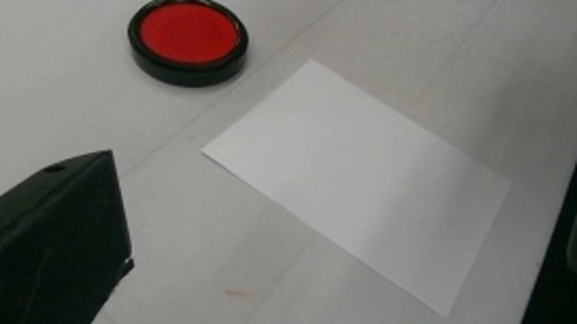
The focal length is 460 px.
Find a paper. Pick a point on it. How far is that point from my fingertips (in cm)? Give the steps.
Where the fingertips would meet: pixel (338, 191), depth ~ 10.8 cm
Paper: pixel (366, 180), depth ~ 25.2 cm
Ahead = object depth - fingertip depth = 25.2 - 10.8 = 14.4 cm
Right of the fingertips ~ 2.2 cm
Down from the fingertips ~ -1.2 cm
Straight-line distance = sqrt(ahead**2 + right**2 + down**2) = sqrt(14.4**2 + 2.2**2 + (-1.2)**2) = 14.6 cm
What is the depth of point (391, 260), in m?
0.228
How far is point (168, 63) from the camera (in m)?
0.251
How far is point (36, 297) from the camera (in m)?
0.065
